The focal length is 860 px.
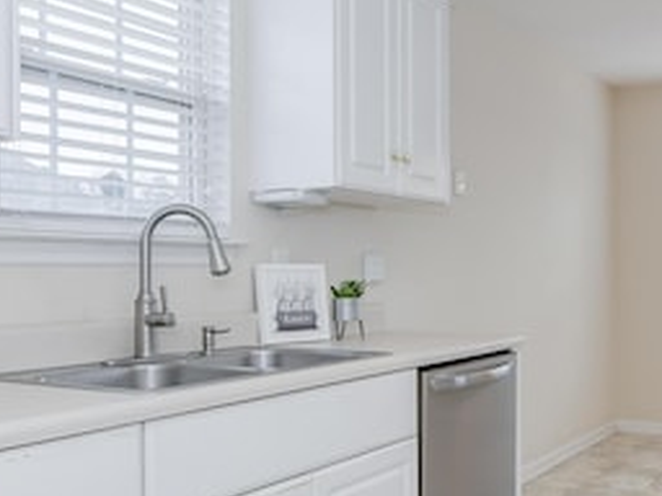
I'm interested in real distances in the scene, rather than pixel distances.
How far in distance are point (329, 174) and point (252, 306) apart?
0.49 meters

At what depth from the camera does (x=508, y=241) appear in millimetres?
4335

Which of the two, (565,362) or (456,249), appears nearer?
(456,249)

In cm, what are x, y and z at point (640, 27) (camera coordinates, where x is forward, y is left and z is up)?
(423, -159, 114)

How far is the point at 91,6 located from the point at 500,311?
253 centimetres

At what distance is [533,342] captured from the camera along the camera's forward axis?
182 inches

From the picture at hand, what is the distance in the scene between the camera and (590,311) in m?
5.28

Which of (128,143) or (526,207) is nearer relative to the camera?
(128,143)

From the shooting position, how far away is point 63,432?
1508mm

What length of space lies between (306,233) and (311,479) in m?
1.11

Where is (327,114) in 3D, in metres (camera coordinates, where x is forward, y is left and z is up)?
(2.58, 0.00, 0.39)

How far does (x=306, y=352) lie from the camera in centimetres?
252

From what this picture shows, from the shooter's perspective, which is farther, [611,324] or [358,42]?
[611,324]

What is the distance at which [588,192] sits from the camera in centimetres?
526

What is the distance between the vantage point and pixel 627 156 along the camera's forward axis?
18.3ft

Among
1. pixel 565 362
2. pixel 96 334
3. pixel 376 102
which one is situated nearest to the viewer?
pixel 96 334

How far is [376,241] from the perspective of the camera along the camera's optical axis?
333cm

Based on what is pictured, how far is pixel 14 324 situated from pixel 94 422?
677 millimetres

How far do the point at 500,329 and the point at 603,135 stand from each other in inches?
75.3

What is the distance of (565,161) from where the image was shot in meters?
4.96

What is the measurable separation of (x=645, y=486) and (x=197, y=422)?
10.4 feet

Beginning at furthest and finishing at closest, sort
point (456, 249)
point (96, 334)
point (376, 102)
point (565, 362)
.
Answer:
point (565, 362) > point (456, 249) > point (376, 102) > point (96, 334)

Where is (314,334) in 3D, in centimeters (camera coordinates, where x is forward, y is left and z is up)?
(282, 4, -28)
